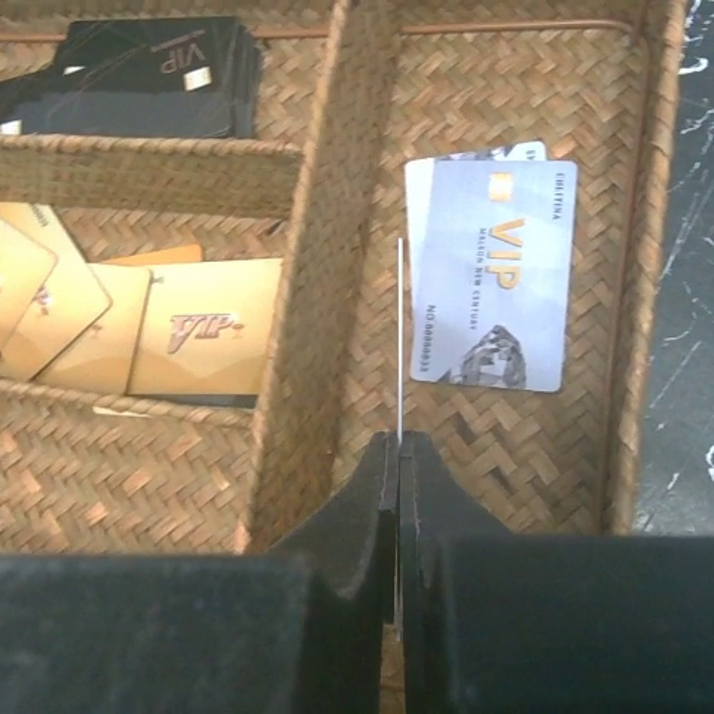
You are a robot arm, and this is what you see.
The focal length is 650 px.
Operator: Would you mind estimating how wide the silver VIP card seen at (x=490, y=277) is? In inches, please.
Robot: 2.4
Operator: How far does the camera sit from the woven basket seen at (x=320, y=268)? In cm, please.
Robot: 20.8
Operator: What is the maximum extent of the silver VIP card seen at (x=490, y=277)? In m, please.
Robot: 0.089
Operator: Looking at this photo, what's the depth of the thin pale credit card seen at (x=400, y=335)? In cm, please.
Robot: 23.6
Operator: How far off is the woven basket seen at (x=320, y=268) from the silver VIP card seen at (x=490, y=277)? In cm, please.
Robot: 6.4
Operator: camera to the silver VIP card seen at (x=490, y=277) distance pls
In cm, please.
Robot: 23.5
